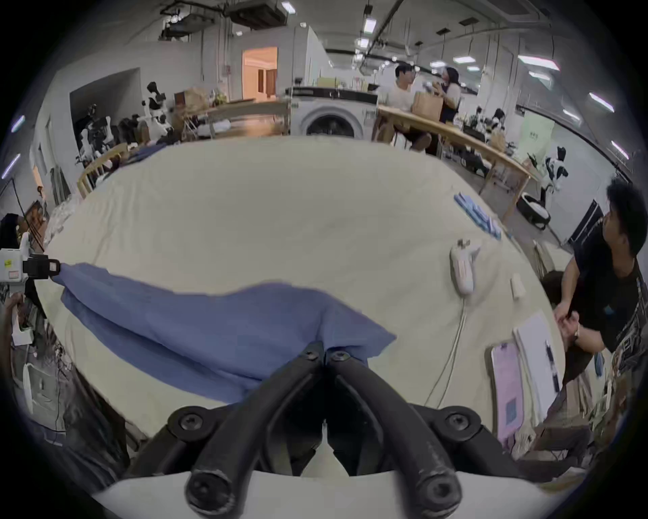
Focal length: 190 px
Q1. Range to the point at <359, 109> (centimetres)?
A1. Its depth is about 101.4 centimetres.

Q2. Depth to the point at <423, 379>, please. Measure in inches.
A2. About 7.0 inches.

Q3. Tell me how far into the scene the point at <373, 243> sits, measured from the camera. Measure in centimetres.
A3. 32.7 centimetres, roughly.

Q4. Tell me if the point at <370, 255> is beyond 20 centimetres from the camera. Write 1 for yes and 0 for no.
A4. 1

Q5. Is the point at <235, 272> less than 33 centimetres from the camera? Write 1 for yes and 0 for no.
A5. 1

